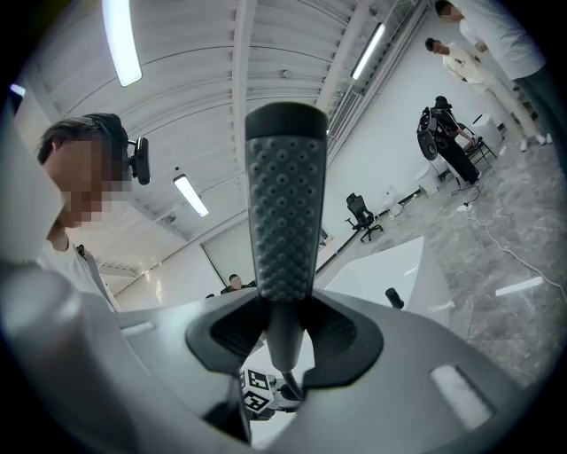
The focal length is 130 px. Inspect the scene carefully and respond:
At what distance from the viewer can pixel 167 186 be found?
164.6 centimetres

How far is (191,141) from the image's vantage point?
55.11 inches

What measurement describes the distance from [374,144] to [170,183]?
4553 mm

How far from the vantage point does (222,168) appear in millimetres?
2227

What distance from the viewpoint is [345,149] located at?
3566mm

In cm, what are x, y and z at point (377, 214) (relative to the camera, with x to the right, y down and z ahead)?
(293.5, -30.1, 384.7)

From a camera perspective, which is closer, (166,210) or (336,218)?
(166,210)

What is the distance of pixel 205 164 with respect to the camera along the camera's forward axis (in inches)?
74.24

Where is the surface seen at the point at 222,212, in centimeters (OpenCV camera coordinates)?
(-178.0, -30.2, 341.0)

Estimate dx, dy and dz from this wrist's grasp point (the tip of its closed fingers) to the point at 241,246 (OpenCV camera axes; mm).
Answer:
(-1309, 615, 3505)

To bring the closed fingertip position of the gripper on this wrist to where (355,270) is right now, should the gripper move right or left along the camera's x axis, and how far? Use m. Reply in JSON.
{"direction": "right", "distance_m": 0.609}

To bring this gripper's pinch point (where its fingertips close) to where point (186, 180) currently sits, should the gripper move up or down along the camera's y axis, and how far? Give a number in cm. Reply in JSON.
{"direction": "up", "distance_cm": 63.7}

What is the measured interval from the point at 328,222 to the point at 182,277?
4.618m

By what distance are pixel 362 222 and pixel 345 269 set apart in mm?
2204

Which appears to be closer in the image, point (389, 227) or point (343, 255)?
point (389, 227)

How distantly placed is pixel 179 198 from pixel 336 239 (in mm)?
4233

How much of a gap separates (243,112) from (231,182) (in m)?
1.571

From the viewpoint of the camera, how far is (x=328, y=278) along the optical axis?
2.821 m

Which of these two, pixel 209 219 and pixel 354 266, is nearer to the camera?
pixel 354 266

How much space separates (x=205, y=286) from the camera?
9.520ft

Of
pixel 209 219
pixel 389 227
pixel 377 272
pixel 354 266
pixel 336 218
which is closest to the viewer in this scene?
pixel 377 272

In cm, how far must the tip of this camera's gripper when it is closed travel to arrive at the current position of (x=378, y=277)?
96.7

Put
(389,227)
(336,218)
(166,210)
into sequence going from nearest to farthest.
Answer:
1. (166,210)
2. (389,227)
3. (336,218)

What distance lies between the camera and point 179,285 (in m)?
2.677

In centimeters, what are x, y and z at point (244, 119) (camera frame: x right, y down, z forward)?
(-59.1, -140.4, 147.2)

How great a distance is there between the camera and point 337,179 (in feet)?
14.504

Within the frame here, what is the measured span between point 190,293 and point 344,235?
4.841m
